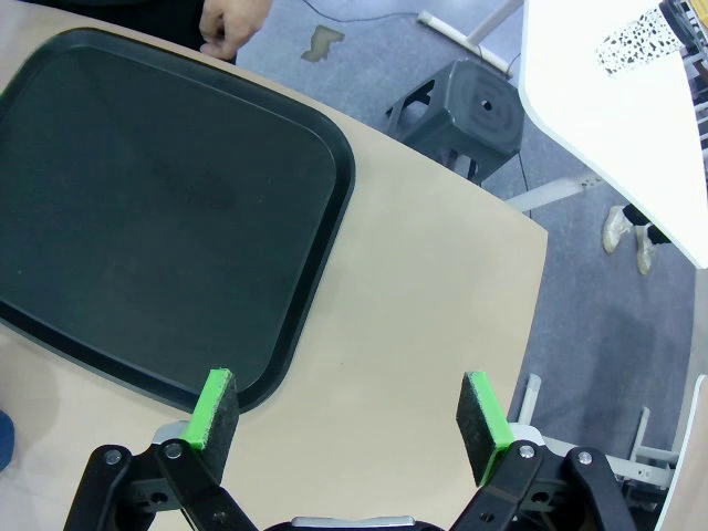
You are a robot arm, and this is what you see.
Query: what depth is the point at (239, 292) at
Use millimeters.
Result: 306 millimeters.
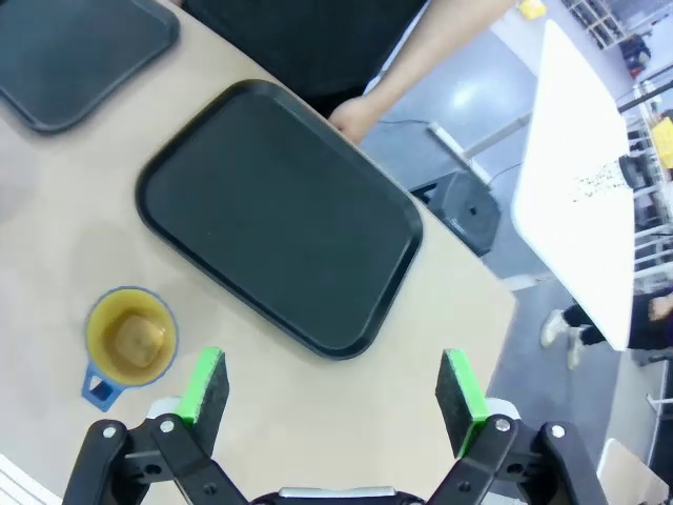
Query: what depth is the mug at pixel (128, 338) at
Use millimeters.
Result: 354 millimeters.
